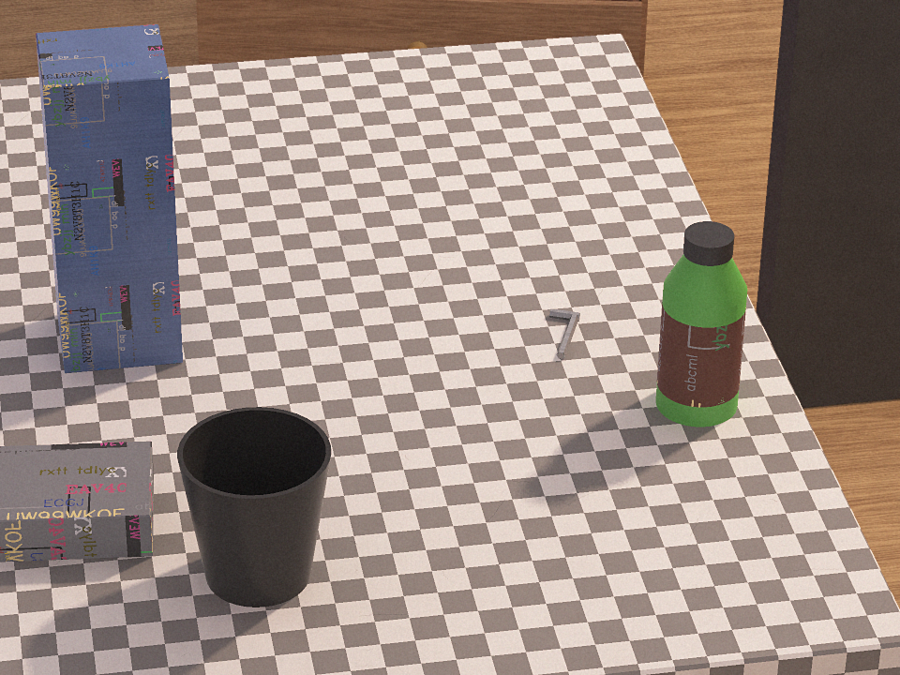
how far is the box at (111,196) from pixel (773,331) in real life about 1.67 metres
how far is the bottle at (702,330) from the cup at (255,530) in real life about 0.32 metres
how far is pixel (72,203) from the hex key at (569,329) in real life about 0.33 metres
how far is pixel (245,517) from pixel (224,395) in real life about 0.23 metres
